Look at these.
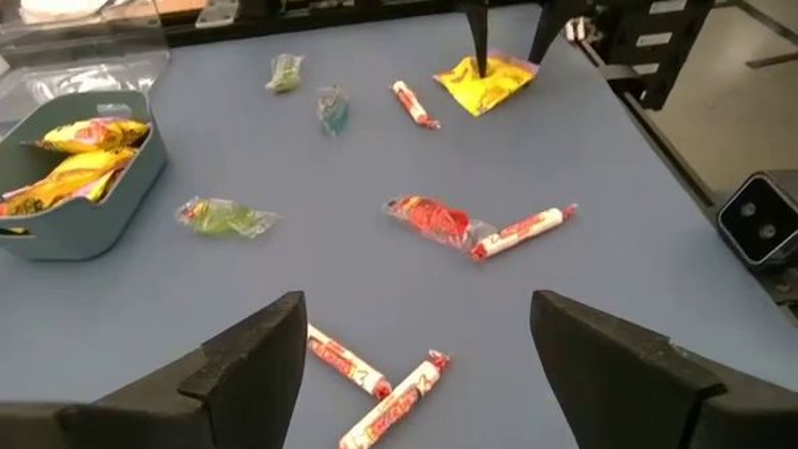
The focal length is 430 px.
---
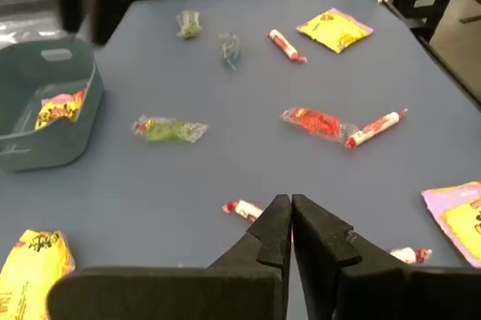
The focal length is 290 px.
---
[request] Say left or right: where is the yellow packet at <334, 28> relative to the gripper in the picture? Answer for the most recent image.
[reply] right
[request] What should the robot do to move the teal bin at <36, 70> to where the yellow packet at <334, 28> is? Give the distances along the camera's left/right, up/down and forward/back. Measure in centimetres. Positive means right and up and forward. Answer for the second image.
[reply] (+37.8, +8.9, +8.1)
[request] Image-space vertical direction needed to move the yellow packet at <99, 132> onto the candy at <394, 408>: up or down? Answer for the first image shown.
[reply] down
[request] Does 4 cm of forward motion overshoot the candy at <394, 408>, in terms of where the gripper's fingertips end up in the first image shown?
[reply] No
